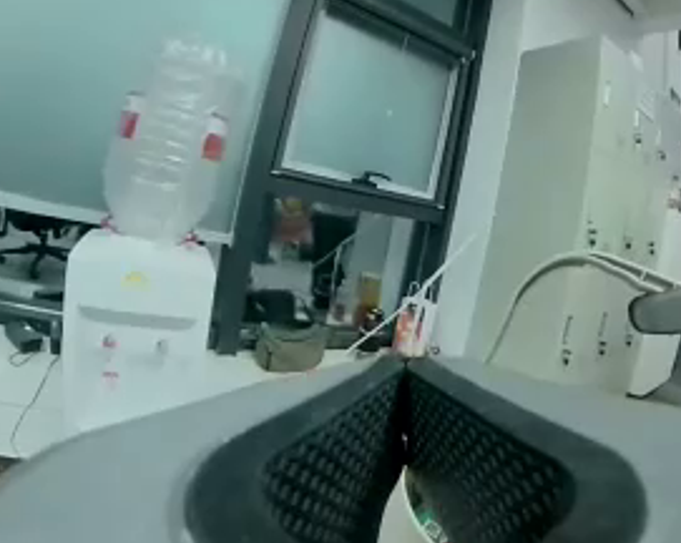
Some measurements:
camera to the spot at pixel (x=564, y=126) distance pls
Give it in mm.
The camera is 1201 mm from the spot at pixel (x=564, y=126).
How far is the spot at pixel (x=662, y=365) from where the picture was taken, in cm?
179.2 cm.
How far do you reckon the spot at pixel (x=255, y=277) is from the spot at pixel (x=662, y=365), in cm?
Approximately 228.9 cm.
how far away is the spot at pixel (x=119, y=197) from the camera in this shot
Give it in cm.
It's 76.9 cm away.
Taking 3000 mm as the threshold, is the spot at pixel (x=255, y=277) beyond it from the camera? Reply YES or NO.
NO
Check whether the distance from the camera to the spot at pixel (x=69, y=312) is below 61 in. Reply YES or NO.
YES
